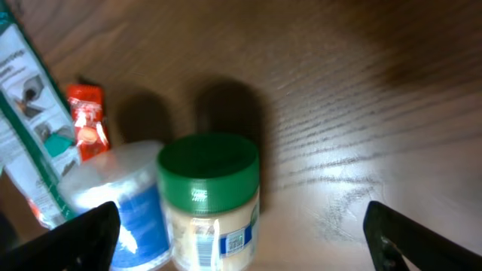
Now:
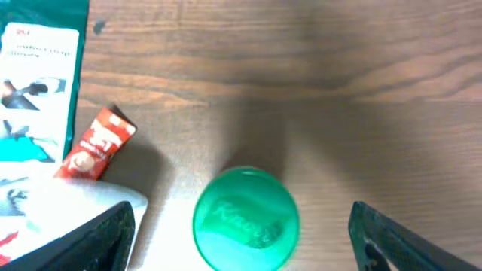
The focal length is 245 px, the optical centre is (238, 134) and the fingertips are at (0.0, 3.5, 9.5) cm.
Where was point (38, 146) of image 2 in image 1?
[61, 138]
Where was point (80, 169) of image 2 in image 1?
[90, 143]
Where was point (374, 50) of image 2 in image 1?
out of view
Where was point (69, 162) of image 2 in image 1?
[79, 141]
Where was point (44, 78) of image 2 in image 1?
[26, 83]
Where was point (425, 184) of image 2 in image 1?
out of view
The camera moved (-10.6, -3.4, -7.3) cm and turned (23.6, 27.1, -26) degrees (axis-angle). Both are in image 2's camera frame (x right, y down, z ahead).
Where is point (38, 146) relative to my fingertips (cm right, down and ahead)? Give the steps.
Match in image 1: (61, 138)
Lens distortion: small
Without the rotation = (61, 138) rotated by (-23.6, -27.1, 26) degrees = (-241, 99)
Parallax in x = -241 - 38 = -279 px
Pixels from centre = -241 - 238 = -479 px
Depth = (focal length * move right - pixels from centre * move ahead) / parallax = (245 * (-10.6) - (-479) * (-7.3)) / (-279) = (-2597 - 3496.7) / (-279) = -6093.7 / (-279) = 21.8 cm
Right of the camera ≈ -18.1 cm
Down from the camera ≈ 1.1 cm
Offset = (right, down, depth) - fingertips = (-18.1, 1.1, 21.8) - (0.0, 3.5, 9.5) = (-18.1, -2.4, 12.3) cm
Between the fingers? no
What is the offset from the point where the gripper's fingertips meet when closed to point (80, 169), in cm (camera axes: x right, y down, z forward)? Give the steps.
Match in image 1: (90, 143)
Lens distortion: small
Without the rotation = (90, 143) rotated by (-23.6, -27.1, 26) degrees = (-180, 133)
Parallax in x = -180 - 80 = -260 px
Pixels from centre = -180 - 238 = -418 px
Depth = (focal length * move right - pixels from centre * move ahead) / parallax = (245 * (-10.6) - (-418) * (-7.3)) / (-260) = (-2597 - 3051.4) / (-260) = -5648.4 / (-260) = 21.7 cm
Right of the camera ≈ -14.2 cm
Down from the camera ≈ 3.2 cm
Offset = (right, down, depth) - fingertips = (-14.2, 3.2, 21.7) - (0.0, 3.5, 9.5) = (-14.2, -0.3, 12.2) cm
Between the fingers? no
